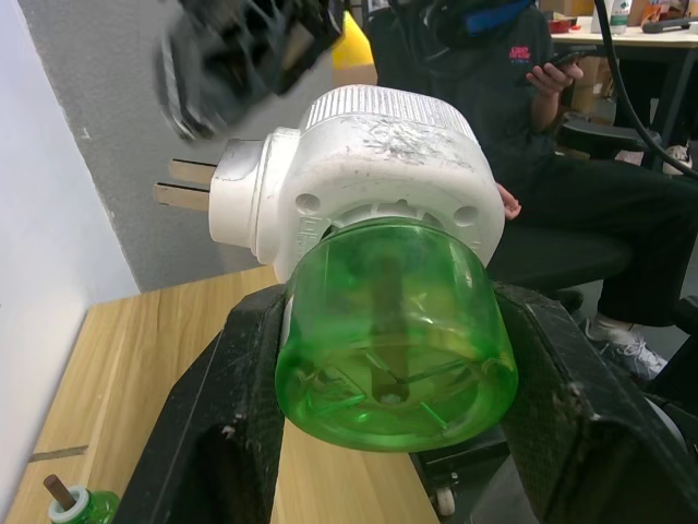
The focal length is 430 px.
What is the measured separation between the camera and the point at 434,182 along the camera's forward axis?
0.282 ft

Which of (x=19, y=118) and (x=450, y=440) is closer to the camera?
(x=450, y=440)

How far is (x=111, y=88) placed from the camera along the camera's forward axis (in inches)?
23.45

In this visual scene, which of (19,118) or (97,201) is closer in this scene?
(19,118)

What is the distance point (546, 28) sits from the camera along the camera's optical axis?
0.890 m

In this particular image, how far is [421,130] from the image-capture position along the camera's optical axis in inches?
4.03

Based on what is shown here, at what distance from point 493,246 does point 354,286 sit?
0.043 metres

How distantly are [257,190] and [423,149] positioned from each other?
1.57 inches

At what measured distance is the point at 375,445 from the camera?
0.258 feet

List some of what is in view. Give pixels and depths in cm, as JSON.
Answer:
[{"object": "seated person", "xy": [524, 66], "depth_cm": 88.6}]

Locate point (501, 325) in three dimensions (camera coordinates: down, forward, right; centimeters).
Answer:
(1.1, 7.3, 2.6)

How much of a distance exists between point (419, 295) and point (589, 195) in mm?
982

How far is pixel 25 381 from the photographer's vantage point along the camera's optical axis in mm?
372

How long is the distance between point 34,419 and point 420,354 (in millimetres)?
434

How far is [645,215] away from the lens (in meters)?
0.871

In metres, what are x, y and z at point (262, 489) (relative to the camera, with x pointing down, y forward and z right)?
(0.034, 0.064, -0.013)

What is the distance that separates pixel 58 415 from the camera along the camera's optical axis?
0.389 meters

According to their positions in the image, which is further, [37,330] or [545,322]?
[37,330]
